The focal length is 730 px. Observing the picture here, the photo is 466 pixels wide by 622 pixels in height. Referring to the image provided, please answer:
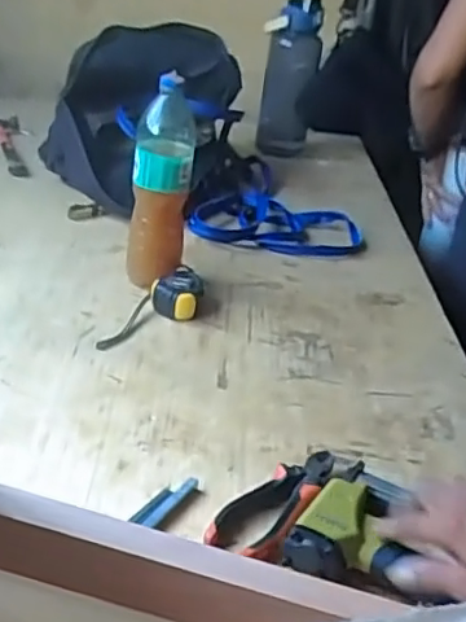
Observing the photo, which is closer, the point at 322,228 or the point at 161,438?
the point at 161,438

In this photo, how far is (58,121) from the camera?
140.1 centimetres

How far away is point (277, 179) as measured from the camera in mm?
1549

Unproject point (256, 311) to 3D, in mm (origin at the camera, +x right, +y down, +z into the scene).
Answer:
(32, 3, 1036)

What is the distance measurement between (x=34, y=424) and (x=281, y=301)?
17.11 inches

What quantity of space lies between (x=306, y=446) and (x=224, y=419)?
9.7 centimetres

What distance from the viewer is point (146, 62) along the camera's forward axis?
1358mm

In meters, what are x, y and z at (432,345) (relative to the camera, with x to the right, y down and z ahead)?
(0.270, 0.049, 1.014)

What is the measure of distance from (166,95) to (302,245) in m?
0.384

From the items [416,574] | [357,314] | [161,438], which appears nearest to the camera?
[416,574]

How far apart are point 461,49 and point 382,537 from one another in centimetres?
87.3

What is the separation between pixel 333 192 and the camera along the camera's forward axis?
159.1cm

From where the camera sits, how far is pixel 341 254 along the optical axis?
4.055ft

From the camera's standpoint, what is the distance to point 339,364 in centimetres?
94.6

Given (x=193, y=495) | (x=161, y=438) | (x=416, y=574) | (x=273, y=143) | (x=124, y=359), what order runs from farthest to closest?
1. (x=273, y=143)
2. (x=124, y=359)
3. (x=161, y=438)
4. (x=193, y=495)
5. (x=416, y=574)

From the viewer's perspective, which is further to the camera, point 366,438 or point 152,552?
point 366,438

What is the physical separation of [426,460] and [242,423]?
19.9cm

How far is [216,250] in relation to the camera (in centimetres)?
122.2

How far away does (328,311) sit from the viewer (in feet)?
3.453

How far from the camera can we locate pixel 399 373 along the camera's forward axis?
942mm

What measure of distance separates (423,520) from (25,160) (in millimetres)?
1179

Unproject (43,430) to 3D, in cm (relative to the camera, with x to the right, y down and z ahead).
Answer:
(-19.9, 12.6, 75.1)

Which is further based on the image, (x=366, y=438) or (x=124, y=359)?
(x=124, y=359)
